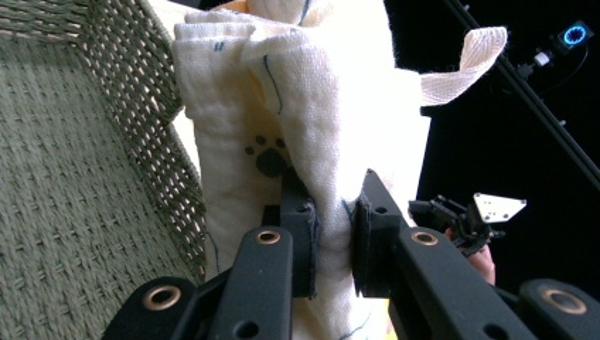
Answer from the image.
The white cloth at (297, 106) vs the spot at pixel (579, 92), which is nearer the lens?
Closer: the white cloth at (297, 106)

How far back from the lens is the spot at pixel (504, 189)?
I'd estimate 120.4 cm.

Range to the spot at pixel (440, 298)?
The depth is 5.3 cm.

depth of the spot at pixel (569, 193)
Around 109.9 cm.

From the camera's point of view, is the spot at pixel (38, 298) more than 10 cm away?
Yep.

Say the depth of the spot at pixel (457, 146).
127.6 cm.

